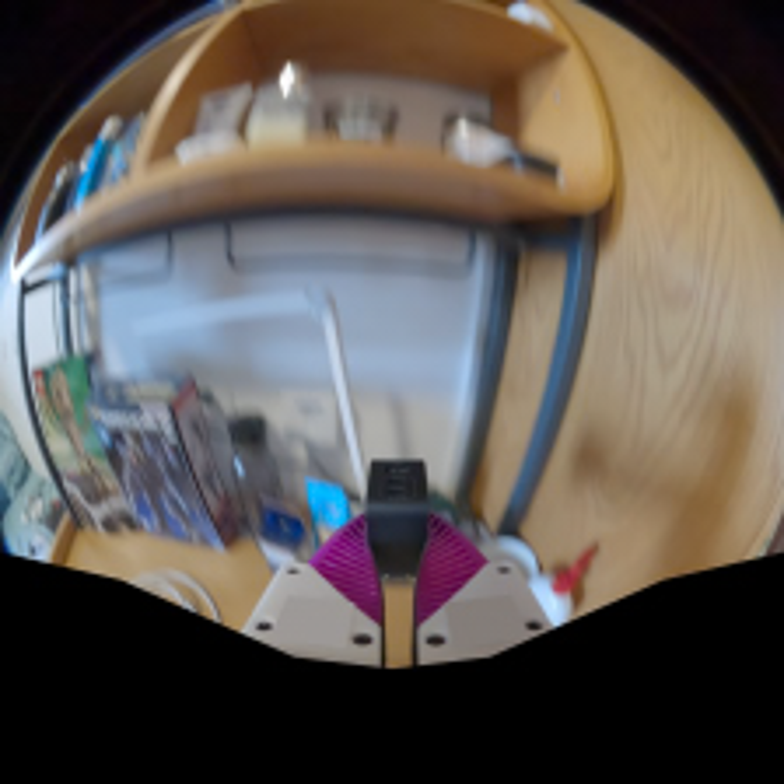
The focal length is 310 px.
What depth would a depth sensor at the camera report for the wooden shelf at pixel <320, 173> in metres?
0.190 m.
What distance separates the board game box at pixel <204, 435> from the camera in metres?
0.394 m.
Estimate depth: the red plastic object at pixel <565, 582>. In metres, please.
0.246 m.
